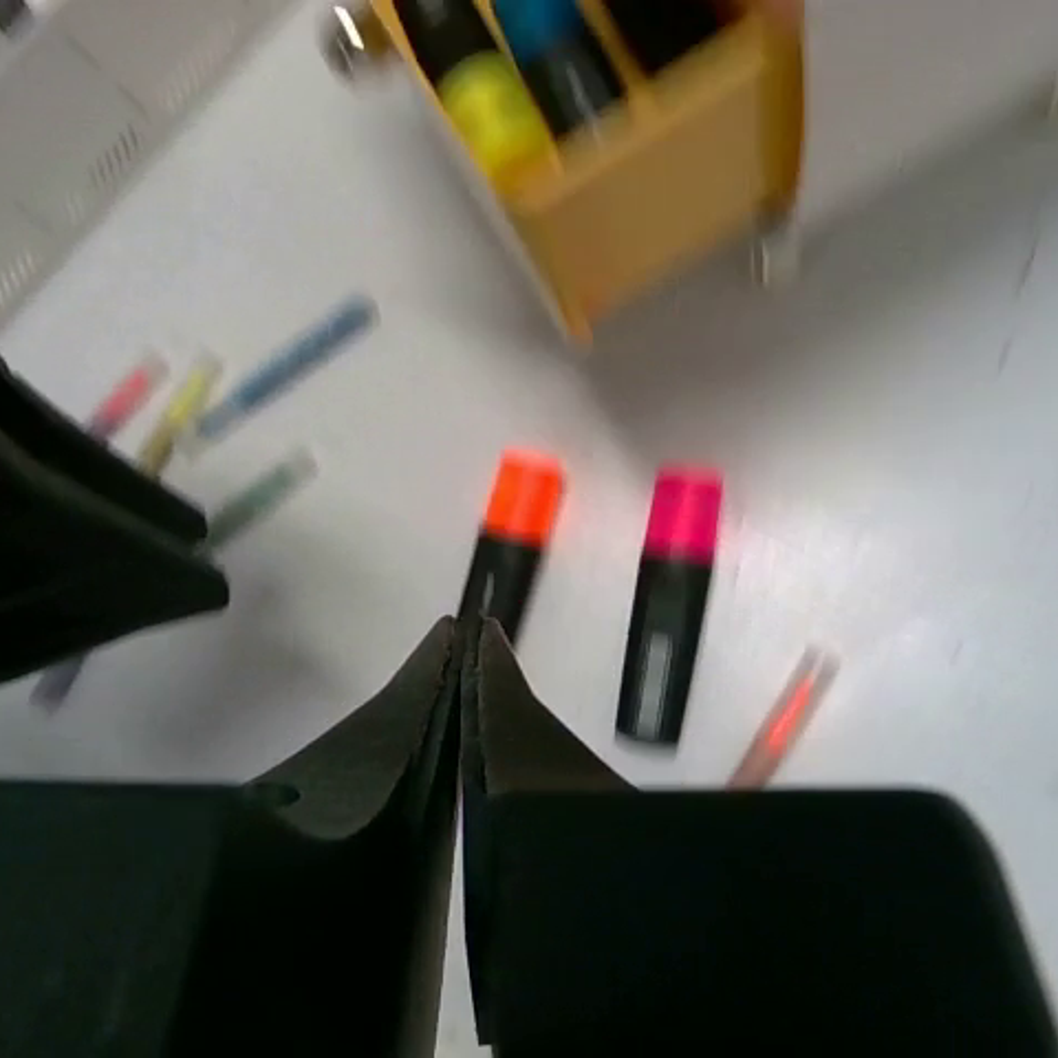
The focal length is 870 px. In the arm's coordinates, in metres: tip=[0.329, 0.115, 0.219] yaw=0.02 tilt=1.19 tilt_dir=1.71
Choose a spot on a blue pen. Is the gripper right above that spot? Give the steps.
Blue pen: at (355, 314)
Where the gripper would land: (627, 725)
Offset right in the picture ≈ -0.120 m
Offset up in the picture ≈ 0.190 m
Picture right, in the arm's axes = (cos(yaw), sin(yaw)) = (cos(0.02), sin(0.02)) = (1.000, 0.020)
Picture up, in the arm's axes = (-sin(yaw), cos(yaw)) = (-0.020, 1.000)
Move = offset right · picture right + offset up · picture up = -0.120 · (1.000, 0.020) + 0.190 · (-0.020, 1.000) = (-0.124, 0.188) m
Goal = tip + move = (0.329, 0.115) + (-0.124, 0.188) = (0.205, 0.303) m
Length of the move = √((-0.124)² + 0.188²) = 0.225 m
Lined up (within 0.02 m)? 0.225 ≥ 0.02, so no
